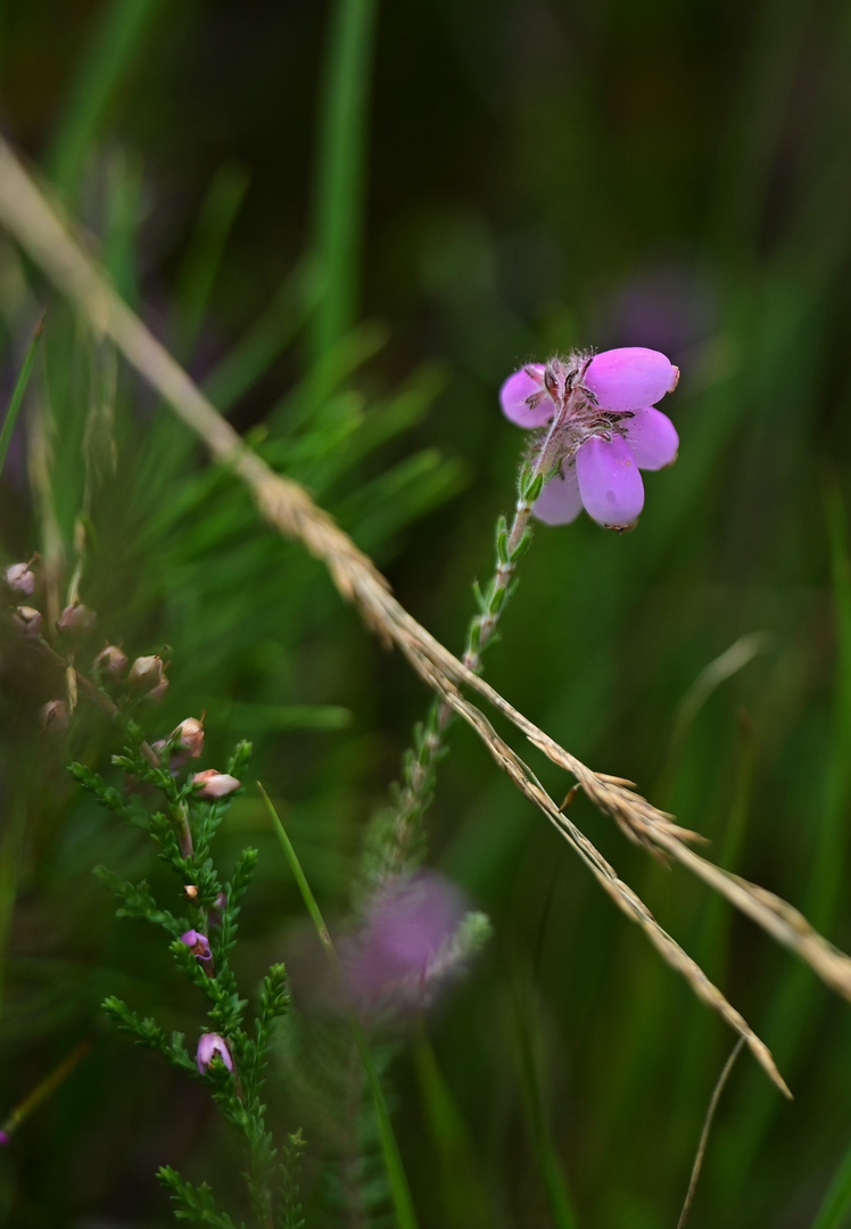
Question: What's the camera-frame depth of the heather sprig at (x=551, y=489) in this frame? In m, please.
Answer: 0.131 m

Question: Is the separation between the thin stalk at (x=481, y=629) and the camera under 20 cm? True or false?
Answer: True

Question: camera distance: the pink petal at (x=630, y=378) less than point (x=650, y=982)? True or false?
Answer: True

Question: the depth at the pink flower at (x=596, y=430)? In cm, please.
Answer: 12.2 cm

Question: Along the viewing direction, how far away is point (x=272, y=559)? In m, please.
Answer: 0.175 m

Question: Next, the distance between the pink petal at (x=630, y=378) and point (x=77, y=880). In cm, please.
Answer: 8.1 cm

